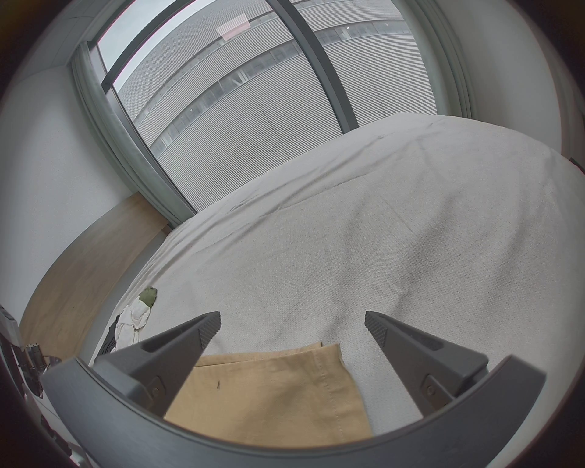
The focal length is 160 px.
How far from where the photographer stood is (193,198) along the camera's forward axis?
1166mm

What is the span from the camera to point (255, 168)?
106.2cm

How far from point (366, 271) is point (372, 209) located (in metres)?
0.111

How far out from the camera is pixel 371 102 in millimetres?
734

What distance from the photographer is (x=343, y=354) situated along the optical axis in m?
0.107

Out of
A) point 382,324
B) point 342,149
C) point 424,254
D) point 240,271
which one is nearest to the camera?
point 382,324

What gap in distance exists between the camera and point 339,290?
6.18 inches

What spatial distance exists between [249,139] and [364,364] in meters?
1.189

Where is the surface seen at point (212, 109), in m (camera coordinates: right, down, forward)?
(-0.539, -0.847, 0.822)

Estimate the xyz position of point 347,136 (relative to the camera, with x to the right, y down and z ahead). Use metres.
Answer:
(0.284, -0.502, 0.701)

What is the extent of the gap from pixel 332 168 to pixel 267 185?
0.296 metres

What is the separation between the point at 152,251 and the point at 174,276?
95.0cm

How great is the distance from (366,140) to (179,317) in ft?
2.528

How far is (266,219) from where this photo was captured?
374 millimetres

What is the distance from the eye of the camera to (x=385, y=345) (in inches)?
2.52

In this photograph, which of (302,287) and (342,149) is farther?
(342,149)

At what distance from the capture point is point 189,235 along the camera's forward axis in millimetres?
694

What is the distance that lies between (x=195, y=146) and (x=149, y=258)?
3.026 ft

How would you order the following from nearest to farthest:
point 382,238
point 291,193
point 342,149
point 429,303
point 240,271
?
point 429,303
point 382,238
point 240,271
point 291,193
point 342,149

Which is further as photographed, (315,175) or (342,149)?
(342,149)

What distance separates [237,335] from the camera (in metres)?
0.169

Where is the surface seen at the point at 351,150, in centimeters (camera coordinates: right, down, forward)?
(20.2, -28.4, 47.8)
